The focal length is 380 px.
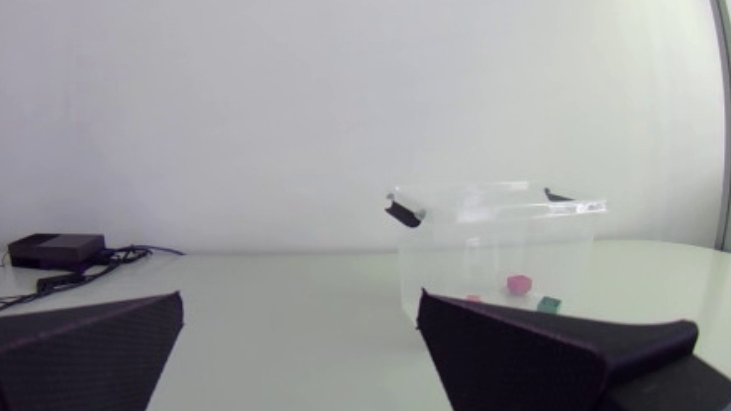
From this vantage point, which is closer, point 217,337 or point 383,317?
point 217,337

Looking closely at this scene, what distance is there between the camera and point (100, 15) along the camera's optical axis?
649mm

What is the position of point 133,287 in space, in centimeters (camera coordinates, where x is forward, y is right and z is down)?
(57.1, -41.2, 15.1)

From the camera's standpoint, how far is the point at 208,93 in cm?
72.4

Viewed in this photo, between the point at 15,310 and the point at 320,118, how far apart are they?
698mm

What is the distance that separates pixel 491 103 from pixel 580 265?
0.443 m

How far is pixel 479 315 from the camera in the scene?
0.256ft

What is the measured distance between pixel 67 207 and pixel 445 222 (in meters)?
0.894

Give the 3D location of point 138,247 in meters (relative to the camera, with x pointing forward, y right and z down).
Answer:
(0.742, -0.514, 0.099)

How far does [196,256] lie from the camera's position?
76.2 cm

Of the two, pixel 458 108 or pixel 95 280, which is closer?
pixel 95 280

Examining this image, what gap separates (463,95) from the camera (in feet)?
2.568

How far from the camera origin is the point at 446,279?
0.404 meters

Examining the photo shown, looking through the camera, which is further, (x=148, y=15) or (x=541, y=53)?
(x=541, y=53)

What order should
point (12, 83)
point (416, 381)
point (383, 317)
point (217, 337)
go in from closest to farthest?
1. point (416, 381)
2. point (217, 337)
3. point (383, 317)
4. point (12, 83)

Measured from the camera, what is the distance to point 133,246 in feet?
2.435

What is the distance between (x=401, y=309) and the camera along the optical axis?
543mm

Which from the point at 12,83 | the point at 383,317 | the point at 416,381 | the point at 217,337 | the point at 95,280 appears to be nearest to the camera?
the point at 416,381

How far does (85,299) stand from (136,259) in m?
0.219

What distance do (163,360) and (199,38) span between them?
79.3 cm

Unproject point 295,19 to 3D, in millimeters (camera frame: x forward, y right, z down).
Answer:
(714, -134, -395)

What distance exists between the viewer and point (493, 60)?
77.5cm

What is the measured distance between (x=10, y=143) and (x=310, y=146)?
0.842 m
